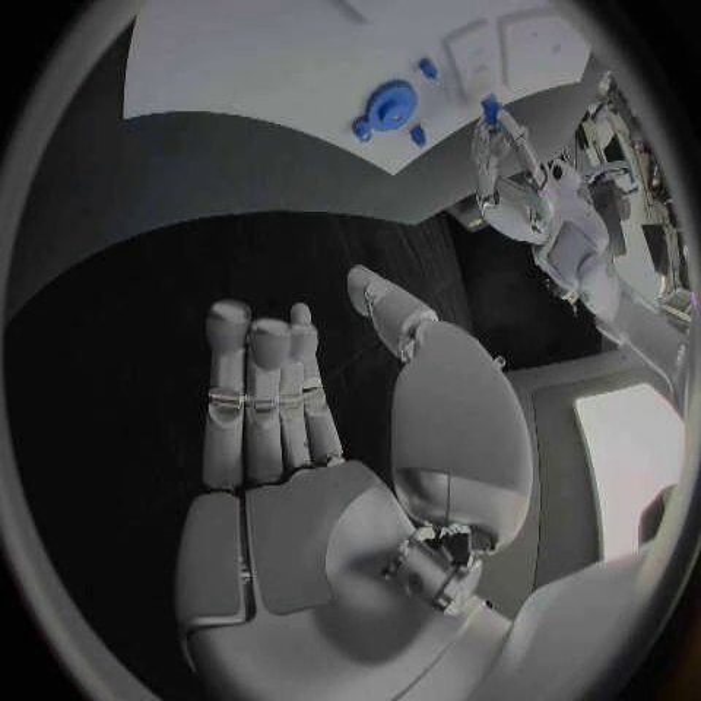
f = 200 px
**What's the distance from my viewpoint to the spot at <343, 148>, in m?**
0.212 m.

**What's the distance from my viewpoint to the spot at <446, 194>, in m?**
0.508 m.

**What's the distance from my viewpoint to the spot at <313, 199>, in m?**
0.316 m.

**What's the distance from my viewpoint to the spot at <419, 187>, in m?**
0.416 m.

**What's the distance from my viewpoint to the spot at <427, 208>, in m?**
0.589 m.

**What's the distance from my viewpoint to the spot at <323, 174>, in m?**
0.258 m.

